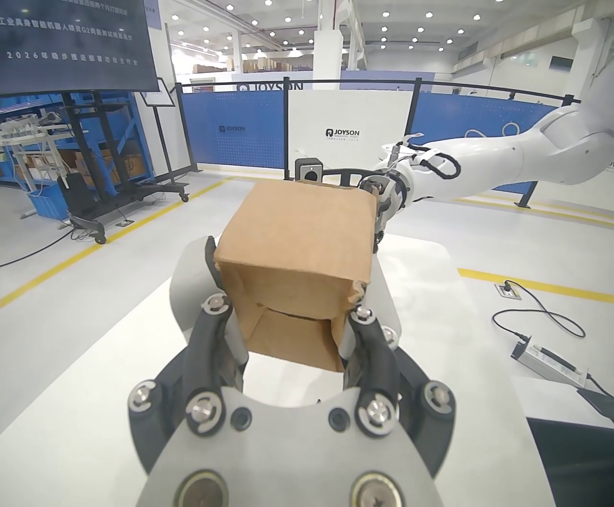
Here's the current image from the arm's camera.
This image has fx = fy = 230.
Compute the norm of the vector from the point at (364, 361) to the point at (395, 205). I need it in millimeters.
269mm
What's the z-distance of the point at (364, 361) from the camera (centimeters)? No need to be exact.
8cm
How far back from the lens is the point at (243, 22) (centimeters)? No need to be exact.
423cm
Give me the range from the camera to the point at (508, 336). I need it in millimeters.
1073mm
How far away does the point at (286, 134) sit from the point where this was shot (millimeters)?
2847mm
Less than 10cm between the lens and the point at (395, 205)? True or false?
false
